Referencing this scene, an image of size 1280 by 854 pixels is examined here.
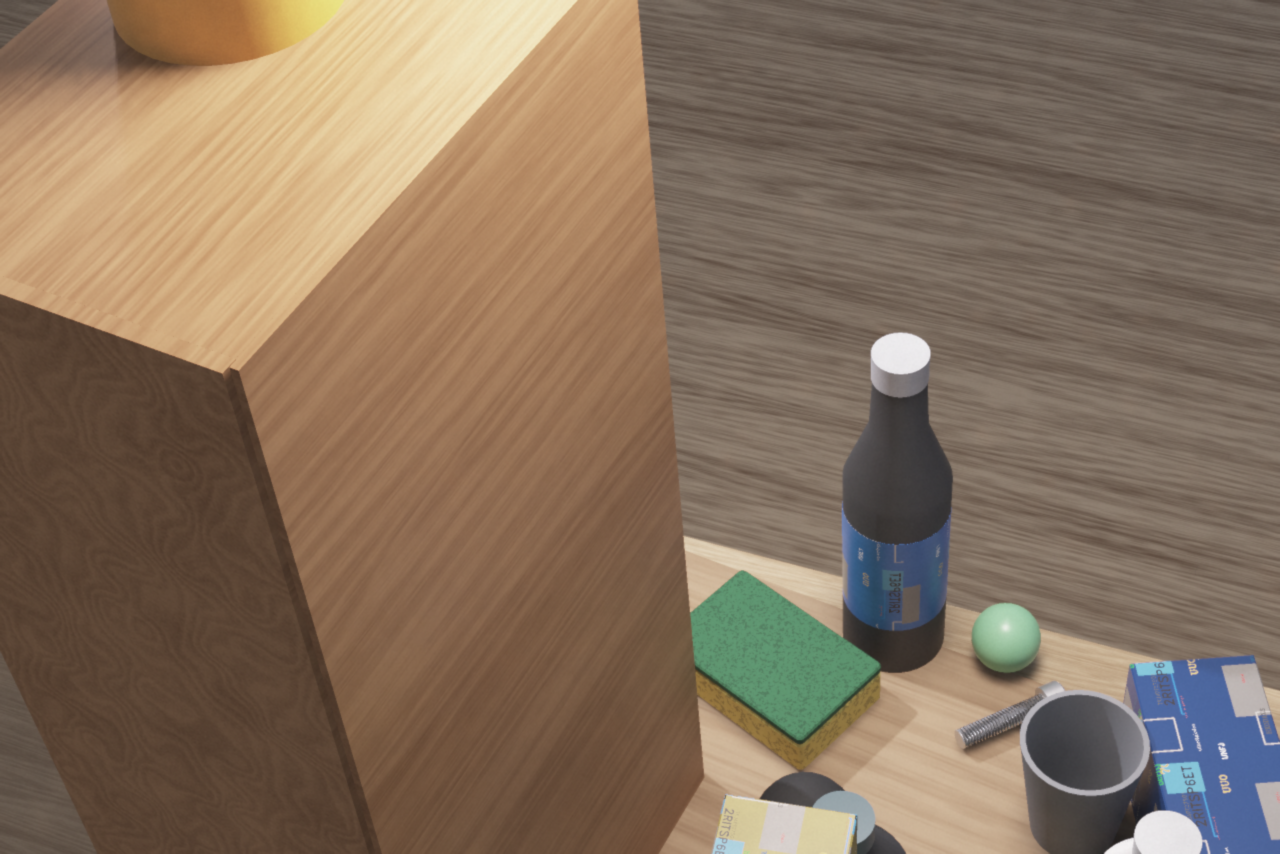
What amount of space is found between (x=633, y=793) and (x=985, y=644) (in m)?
0.24

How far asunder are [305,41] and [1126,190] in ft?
7.46

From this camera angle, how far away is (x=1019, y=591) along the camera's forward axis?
2.39 metres

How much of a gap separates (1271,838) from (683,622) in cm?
31.1

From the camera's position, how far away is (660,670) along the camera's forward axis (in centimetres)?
104.5

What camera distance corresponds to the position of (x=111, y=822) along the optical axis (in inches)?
36.70

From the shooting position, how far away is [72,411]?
0.69 meters

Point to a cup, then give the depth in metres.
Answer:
[1080, 759], 1.122 metres

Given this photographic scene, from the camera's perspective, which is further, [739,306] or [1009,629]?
[739,306]

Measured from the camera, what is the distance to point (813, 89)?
10.085ft

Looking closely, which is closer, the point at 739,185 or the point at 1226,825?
the point at 1226,825

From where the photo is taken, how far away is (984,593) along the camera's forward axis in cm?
239.0

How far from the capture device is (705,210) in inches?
114.15

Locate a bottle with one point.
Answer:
(896, 516)

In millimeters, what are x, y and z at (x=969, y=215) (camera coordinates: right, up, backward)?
(455, 292, -2852)

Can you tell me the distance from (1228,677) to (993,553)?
133.8 cm

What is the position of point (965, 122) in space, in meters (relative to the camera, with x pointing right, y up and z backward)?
(0.472, 0.441, -2.994)

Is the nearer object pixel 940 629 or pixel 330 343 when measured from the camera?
pixel 330 343

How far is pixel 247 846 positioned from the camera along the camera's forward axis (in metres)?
0.87
